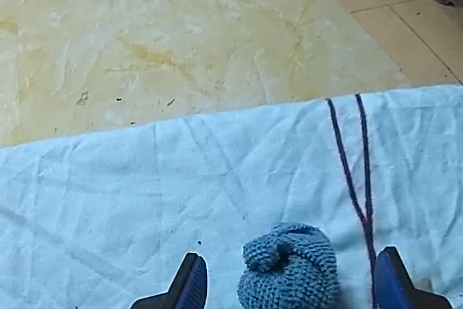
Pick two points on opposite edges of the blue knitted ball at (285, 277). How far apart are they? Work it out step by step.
Physical size ≈ 3.2 cm
Opposite edges: (243, 271), (340, 285)
Size in the image = √((340 - 243)² + (285 - 271)²) = 98 px
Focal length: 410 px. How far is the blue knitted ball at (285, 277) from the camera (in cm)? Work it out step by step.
Distance = focal length · physical size / size in the image = 410 · 3.2 / 98 = 13.4 cm
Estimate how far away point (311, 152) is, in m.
0.18
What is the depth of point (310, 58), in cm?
128.4
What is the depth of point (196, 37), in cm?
127.6
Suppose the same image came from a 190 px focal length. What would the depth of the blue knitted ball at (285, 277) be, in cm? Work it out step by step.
Distance = focal length · physical size / size in the image = 190 · 3.2 / 98 = 6.2 cm
